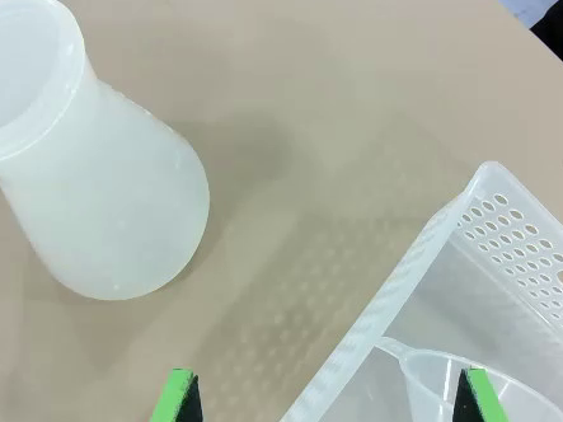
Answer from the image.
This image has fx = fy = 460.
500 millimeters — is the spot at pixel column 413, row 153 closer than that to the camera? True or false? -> true
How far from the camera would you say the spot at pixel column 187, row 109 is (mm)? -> 277 millimeters
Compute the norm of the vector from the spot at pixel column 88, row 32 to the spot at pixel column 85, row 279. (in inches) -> 7 inches
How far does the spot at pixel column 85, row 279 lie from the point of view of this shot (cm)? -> 22 centimeters
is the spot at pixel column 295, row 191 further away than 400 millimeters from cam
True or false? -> false
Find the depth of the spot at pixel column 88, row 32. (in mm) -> 282 millimeters
